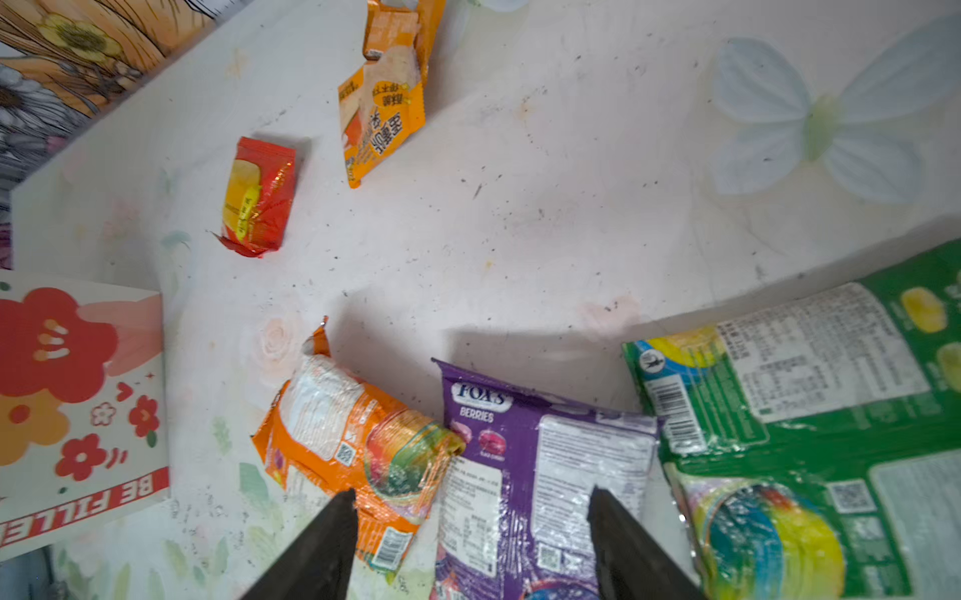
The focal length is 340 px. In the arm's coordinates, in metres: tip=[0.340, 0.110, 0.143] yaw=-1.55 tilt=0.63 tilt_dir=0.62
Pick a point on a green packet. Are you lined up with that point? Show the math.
Green packet: at (806, 414)
Going straight down, the gripper lands at: (537, 421)
Gap right in the picture ≈ 0.118 m
Gap up in the picture ≈ 0.013 m
Picture right, in the arm's axes = (cos(yaw), sin(yaw)) = (cos(-1.55), sin(-1.55)) = (0.021, -1.000)
Picture up, in the arm's axes = (-sin(yaw), cos(yaw)) = (1.000, 0.021)
Move = gap right · picture right + gap up · picture up = 0.118 · (0.021, -1.000) + 0.013 · (1.000, 0.021) = (0.015, -0.118) m
Target = tip + move = (0.340, 0.110) + (0.015, -0.118) = (0.355, -0.008) m
Distance to move = √(0.015² + (-0.118)²) = 0.119 m
Lined up (within 0.02 m)? 0.119 ≥ 0.02, so no
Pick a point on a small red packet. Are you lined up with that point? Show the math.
Small red packet: at (257, 197)
Going straight down, the gripper lands at: (537, 421)
Gap right in the picture ≈ -0.233 m
Gap up in the picture ≈ 0.153 m
Picture right, in the arm's axes = (cos(yaw), sin(yaw)) = (cos(-1.55), sin(-1.55)) = (0.021, -1.000)
Picture up, in the arm's axes = (-sin(yaw), cos(yaw)) = (1.000, 0.021)
Move = gap right · picture right + gap up · picture up = -0.233 · (0.021, -1.000) + 0.153 · (1.000, 0.021) = (0.148, 0.236) m
Target = tip + move = (0.340, 0.110) + (0.148, 0.236) = (0.488, 0.346) m
Distance to move = √(0.148² + 0.236²) = 0.279 m
Lined up (within 0.02 m)? 0.279 ≥ 0.02, so no
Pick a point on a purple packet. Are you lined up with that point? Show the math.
Purple packet: at (540, 468)
Going straight down, the gripper lands at: (537, 421)
Gap right in the picture ≈ 0.002 m
Gap up in the picture ≈ -0.024 m
Picture right, in the arm's axes = (cos(yaw), sin(yaw)) = (cos(-1.55), sin(-1.55)) = (0.021, -1.000)
Picture up, in the arm's axes = (-sin(yaw), cos(yaw)) = (1.000, 0.021)
Move = gap right · picture right + gap up · picture up = 0.002 · (0.021, -1.000) + (-0.024) · (1.000, 0.021) = (-0.024, -0.003) m
Target = tip + move = (0.340, 0.110) + (-0.024, -0.003) = (0.316, 0.107) m
Distance to move = √((-0.024)² + (-0.003)²) = 0.024 m
Lined up (within 0.02 m)? 0.024 ≥ 0.02, so no
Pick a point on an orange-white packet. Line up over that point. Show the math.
Orange-white packet: at (359, 442)
Going straight down, the gripper lands at: (537, 421)
Gap right in the picture ≈ -0.112 m
Gap up in the picture ≈ -0.020 m
Picture right, in the arm's axes = (cos(yaw), sin(yaw)) = (cos(-1.55), sin(-1.55)) = (0.021, -1.000)
Picture up, in the arm's axes = (-sin(yaw), cos(yaw)) = (1.000, 0.021)
Move = gap right · picture right + gap up · picture up = -0.112 · (0.021, -1.000) + (-0.020) · (1.000, 0.021) = (-0.022, 0.112) m
Target = tip + move = (0.340, 0.110) + (-0.022, 0.112) = (0.318, 0.222) m
Distance to move = √((-0.022)² + 0.112²) = 0.114 m
Lined up before the move (within 0.02 m)? 0.114 ≥ 0.02, so no
